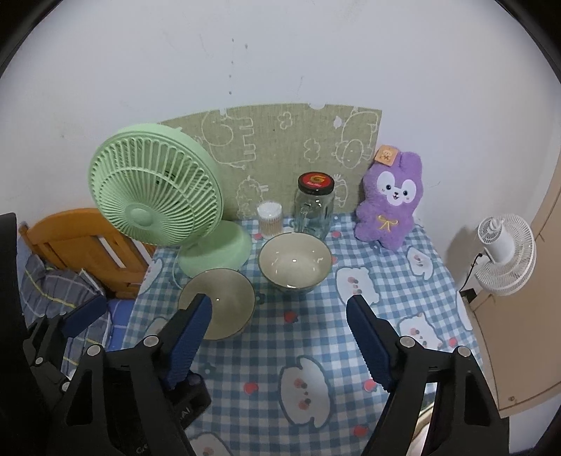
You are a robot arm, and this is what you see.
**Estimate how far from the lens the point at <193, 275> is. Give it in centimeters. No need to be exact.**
Looks like 42 cm.

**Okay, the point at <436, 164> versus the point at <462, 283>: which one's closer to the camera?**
Should be the point at <436, 164>.

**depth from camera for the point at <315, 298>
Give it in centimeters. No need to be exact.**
Roughly 38 cm from the viewpoint.

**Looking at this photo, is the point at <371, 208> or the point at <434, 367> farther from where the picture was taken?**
Probably the point at <371, 208>.

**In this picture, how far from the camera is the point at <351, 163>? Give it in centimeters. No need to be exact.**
About 44 cm.

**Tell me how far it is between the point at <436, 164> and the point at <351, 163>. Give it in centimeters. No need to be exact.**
Straight line: 25 cm.

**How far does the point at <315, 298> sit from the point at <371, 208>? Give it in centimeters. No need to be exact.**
My estimate is 22 cm.

